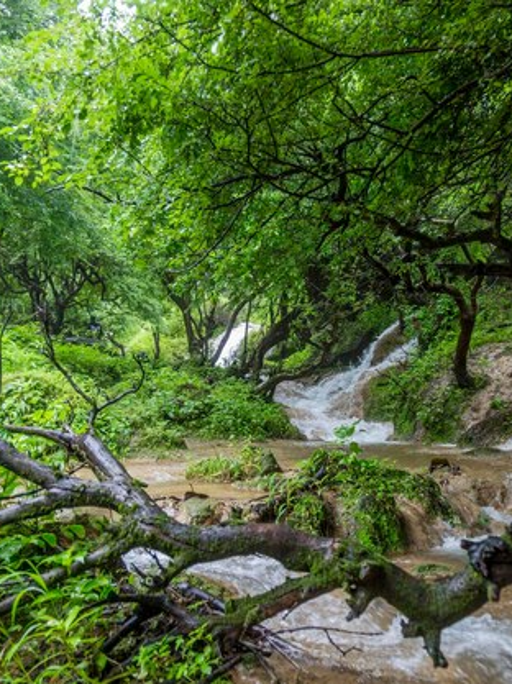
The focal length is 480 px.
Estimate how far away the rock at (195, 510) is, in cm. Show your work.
Edge pixels: (180, 510), (214, 510)
True span ≈ 29.7 cm
Apparent span = 214 − 180 = 34 px
Depth = focal length × true span ÷ apparent span = 480 × 29.7 ÷ 34 = 419.3 cm
